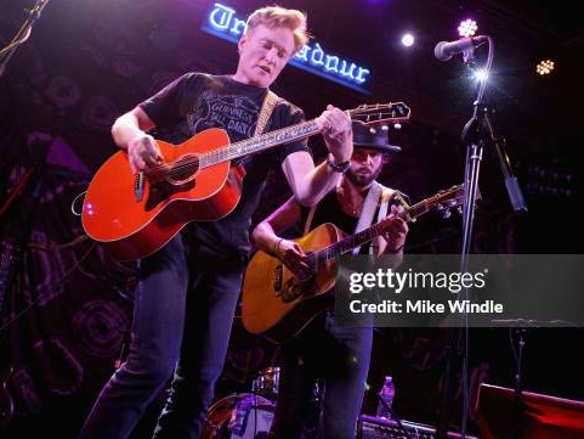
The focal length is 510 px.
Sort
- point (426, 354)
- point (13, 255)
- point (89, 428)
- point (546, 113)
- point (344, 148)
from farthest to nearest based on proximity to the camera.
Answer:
point (546, 113) > point (426, 354) > point (13, 255) > point (344, 148) > point (89, 428)

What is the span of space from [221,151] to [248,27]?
94cm

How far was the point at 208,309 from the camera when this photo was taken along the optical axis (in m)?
2.38

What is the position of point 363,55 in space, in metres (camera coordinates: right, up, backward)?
(1.13, 2.59, -8.12)

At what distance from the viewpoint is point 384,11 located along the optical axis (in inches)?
299

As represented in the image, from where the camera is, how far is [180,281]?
2.31 metres

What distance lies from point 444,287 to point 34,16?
6.32m

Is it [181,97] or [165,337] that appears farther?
[181,97]

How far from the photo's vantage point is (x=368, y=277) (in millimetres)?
3577

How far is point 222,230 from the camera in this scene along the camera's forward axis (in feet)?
8.17

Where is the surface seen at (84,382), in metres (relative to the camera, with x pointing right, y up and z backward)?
(-2.25, -1.76, -5.51)

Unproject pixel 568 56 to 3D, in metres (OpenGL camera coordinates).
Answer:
(4.26, 2.51, -8.08)

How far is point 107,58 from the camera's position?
637cm

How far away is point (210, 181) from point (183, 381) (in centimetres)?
92

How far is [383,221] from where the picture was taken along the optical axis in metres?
3.69

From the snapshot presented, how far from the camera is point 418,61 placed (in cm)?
823

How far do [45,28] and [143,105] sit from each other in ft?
14.2

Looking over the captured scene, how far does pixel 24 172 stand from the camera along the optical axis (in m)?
5.67

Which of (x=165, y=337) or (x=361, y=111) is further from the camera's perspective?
(x=361, y=111)

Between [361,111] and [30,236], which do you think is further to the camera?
[30,236]

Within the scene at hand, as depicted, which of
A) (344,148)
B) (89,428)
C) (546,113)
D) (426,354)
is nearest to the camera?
(89,428)

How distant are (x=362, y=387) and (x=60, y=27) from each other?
18.5ft

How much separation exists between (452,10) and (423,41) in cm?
69
